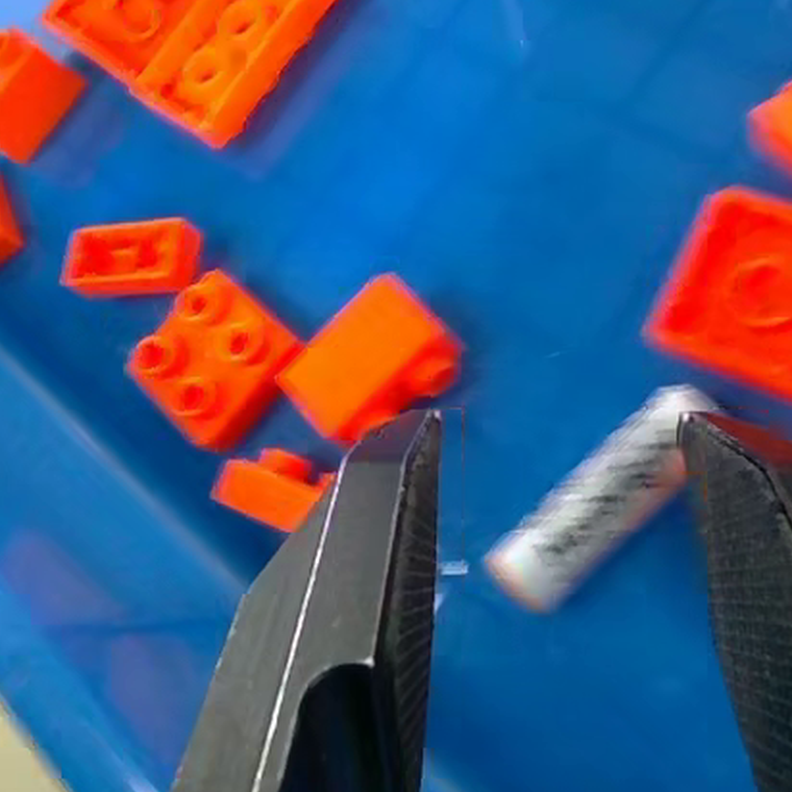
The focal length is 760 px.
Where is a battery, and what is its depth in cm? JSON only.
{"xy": [596, 498], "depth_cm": 13.3}
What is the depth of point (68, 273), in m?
0.188
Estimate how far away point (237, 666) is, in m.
0.062
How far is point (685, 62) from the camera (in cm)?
15.9
